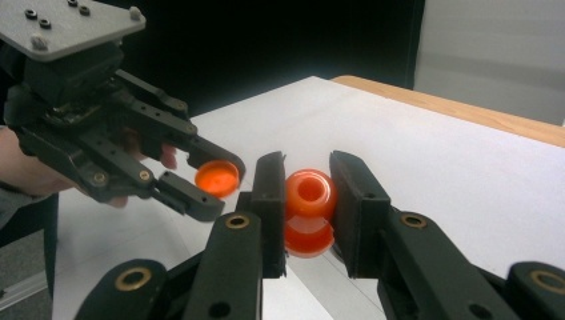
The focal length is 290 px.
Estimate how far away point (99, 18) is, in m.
0.145
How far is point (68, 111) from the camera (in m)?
0.163
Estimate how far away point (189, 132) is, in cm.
19.1
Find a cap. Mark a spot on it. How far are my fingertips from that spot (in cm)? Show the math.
Where the fingertips would meet: pixel (304, 176), depth ~ 11.2 cm
Cap: pixel (216, 178), depth ~ 17.9 cm
Forward = object depth - fingertip depth = 17.9 - 11.2 = 6.7 cm
Right of the fingertips ~ -4.9 cm
Down from the fingertips ~ 0.5 cm
Straight-line distance = sqrt(forward**2 + right**2 + down**2) = sqrt(6.7**2 + (-4.9)**2 + 0.5**2) = 8.3 cm
